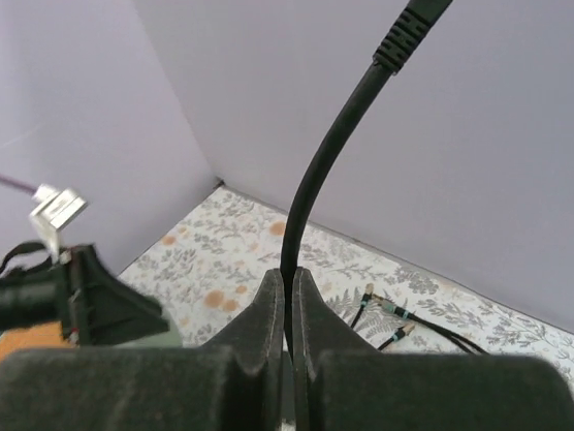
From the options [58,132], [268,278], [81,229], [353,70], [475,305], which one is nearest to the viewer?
[268,278]

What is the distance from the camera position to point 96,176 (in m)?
0.845

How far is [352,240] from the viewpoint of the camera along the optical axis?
31.05 inches

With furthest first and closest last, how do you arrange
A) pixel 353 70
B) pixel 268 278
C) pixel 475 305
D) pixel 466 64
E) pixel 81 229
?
pixel 81 229, pixel 475 305, pixel 353 70, pixel 466 64, pixel 268 278

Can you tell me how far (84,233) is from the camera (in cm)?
86.0

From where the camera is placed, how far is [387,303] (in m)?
0.669

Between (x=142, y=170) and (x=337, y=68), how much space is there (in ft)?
1.765

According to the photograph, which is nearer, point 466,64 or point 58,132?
point 466,64

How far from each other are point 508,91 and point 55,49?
727 mm

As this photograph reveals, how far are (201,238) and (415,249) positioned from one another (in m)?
0.464

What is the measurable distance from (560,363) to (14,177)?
92.7 cm

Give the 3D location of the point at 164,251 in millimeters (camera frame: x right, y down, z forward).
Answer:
(-273, 81, 909)

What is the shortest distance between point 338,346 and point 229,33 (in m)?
0.683

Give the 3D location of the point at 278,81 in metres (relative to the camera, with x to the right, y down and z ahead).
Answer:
(-0.014, -0.218, 0.665)

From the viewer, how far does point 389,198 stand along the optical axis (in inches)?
26.11

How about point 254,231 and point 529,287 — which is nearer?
point 529,287

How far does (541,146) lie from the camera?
442 mm

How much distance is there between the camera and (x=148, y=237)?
0.983 m

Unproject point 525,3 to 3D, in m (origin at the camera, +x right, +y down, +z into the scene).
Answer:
(0.218, -0.193, 0.367)

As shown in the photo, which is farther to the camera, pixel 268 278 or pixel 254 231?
pixel 254 231

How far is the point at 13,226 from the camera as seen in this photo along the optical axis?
0.756m

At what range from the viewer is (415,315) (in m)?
0.637

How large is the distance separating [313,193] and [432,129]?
44.9 cm
